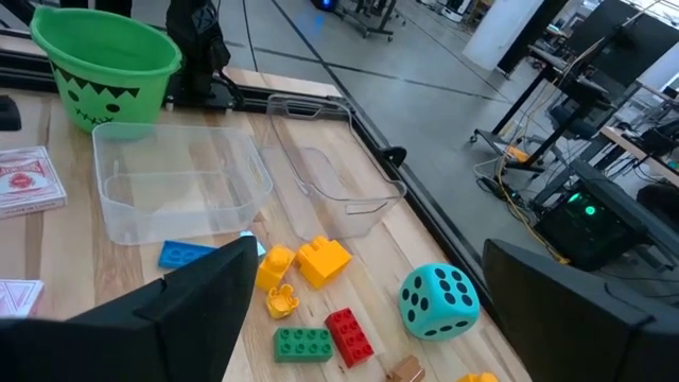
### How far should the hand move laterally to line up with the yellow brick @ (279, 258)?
left 8.5 centimetres

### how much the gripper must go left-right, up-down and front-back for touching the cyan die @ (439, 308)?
right 11.9 centimetres, down 24.1 centimetres, forward 26.9 centimetres

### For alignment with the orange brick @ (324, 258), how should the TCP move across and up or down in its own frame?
left 3.2 centimetres, down 19.9 centimetres

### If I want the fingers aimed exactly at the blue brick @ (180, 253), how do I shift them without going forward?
left 20.3 centimetres, down 15.9 centimetres

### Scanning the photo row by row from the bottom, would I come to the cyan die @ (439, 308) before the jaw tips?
yes

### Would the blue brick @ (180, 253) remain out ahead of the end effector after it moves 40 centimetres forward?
no

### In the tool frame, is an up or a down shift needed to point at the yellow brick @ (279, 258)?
down

